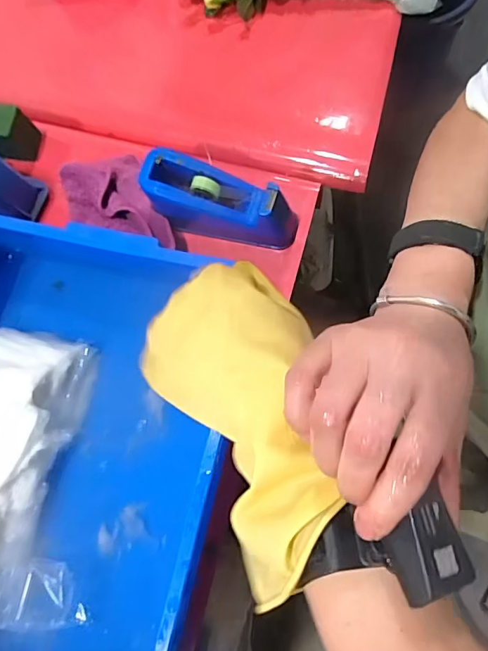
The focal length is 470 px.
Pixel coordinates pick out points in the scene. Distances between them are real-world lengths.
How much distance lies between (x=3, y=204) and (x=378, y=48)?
62.1 cm

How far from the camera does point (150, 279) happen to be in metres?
0.695

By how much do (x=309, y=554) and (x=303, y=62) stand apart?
78.3 cm

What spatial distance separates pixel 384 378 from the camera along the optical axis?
19.8cm

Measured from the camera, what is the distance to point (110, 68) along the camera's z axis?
89.7 centimetres

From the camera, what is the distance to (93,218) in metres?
0.751

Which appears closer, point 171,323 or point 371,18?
point 171,323

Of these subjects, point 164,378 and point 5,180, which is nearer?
point 164,378

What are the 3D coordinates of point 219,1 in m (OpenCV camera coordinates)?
(-0.031, -0.545, 0.807)

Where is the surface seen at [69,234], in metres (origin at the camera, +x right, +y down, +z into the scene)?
(-0.206, -0.114, 0.637)

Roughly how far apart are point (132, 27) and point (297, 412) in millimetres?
909

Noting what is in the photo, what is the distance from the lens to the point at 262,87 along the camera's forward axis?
77.9 cm

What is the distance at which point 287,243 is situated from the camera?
0.694 meters

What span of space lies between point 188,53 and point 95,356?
1.793 feet

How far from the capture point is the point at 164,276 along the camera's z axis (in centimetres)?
68.7

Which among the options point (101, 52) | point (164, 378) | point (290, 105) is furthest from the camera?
point (101, 52)

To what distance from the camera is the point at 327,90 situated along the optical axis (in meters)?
0.763

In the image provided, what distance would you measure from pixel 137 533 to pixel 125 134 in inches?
23.80

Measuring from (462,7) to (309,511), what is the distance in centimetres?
133.3

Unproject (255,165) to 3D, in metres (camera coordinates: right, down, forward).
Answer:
(0.028, -0.254, 0.751)

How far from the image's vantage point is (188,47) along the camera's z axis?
0.847 meters

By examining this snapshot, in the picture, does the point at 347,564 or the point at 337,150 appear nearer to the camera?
the point at 347,564

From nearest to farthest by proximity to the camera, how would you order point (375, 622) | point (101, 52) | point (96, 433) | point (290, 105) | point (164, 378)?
point (375, 622)
point (164, 378)
point (96, 433)
point (290, 105)
point (101, 52)
